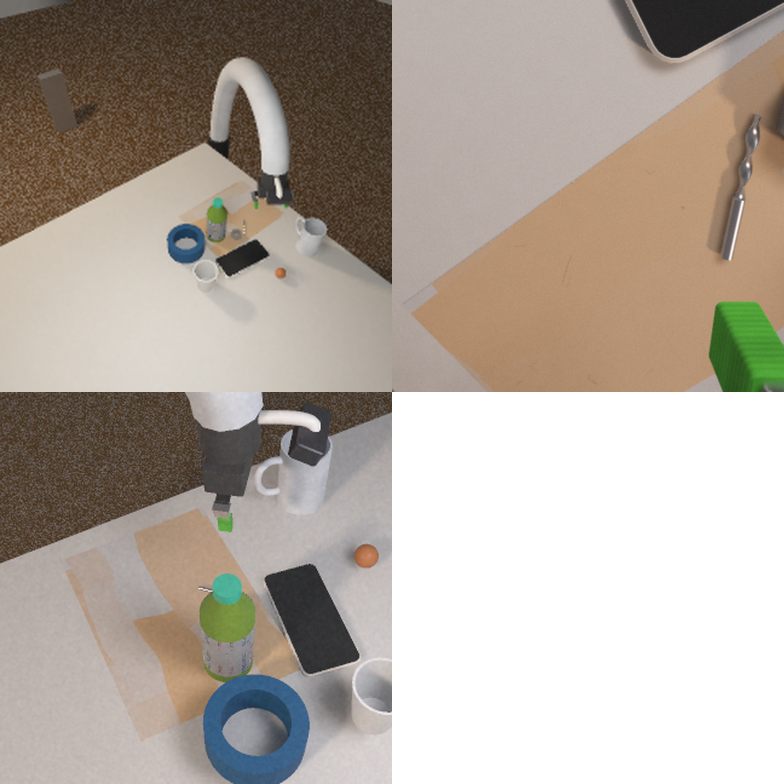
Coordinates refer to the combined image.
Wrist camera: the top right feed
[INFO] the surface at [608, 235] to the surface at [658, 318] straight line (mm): 45
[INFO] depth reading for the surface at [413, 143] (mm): 231
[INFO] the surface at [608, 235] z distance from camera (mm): 244
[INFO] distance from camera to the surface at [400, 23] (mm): 214
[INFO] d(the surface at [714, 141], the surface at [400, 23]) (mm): 127
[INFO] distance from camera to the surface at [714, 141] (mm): 229
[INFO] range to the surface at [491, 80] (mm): 222
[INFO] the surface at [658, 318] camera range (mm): 258
